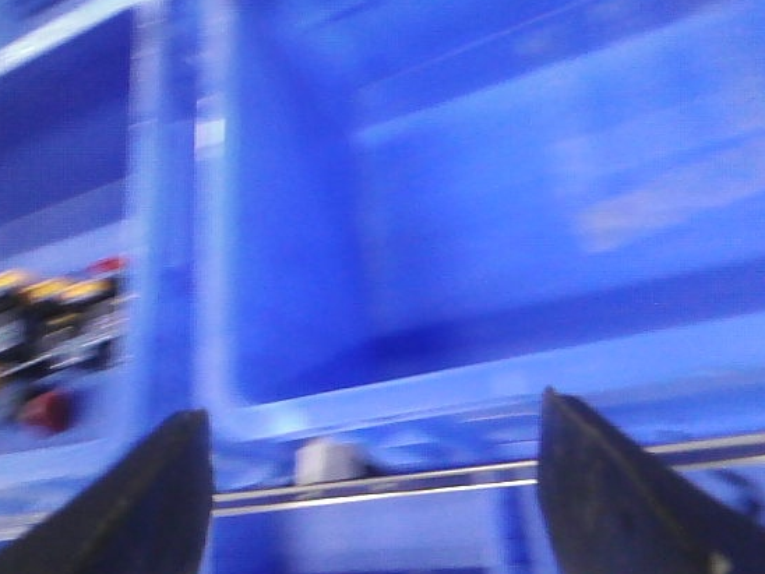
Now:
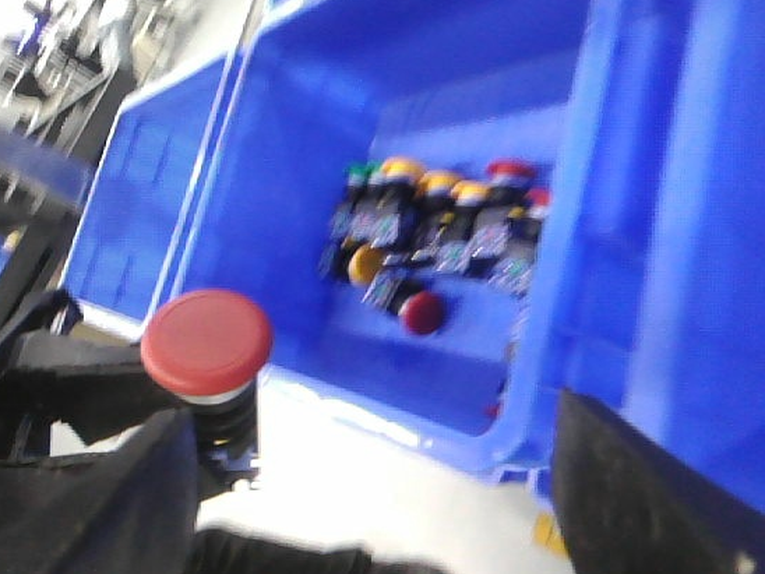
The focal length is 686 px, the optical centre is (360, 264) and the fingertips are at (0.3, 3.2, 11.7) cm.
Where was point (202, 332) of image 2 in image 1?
out of view
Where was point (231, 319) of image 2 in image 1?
out of view
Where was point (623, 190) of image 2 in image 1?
[181, 236]
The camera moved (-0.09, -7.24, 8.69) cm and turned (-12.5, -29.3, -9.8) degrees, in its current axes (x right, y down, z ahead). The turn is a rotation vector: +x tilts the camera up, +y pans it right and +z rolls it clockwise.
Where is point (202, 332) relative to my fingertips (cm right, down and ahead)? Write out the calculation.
Match in image 1: out of view, so can't triangulate
Depth ≈ 21.2 cm
Right of the camera = (x - centre x) · depth / focal length = (202 - 360) · 21.2 / 686 = -4.9 cm
Down from the camera = (y - centre y) · depth / focal length = (332 - 264) · 21.2 / 686 = 2.1 cm
From the fingertips = (right, down, depth) - fingertips = (-4.9, 2.1, 21.2) - (0.3, 3.2, 11.7) = (-5.2, -1.1, 9.5) cm
Between the fingers? no
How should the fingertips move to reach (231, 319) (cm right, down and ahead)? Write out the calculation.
Match in image 1: out of view, so can't triangulate
Depth ≈ 21.6 cm
Right of the camera = (x - centre x) · depth / focal length = (231 - 360) · 21.6 / 686 = -4.1 cm
Down from the camera = (y - centre y) · depth / focal length = (319 - 264) · 21.6 / 686 = 1.7 cm
From the fingertips = (right, down, depth) - fingertips = (-4.1, 1.7, 21.6) - (0.3, 3.2, 11.7) = (-4.4, -1.5, 9.9) cm
Between the fingers? no
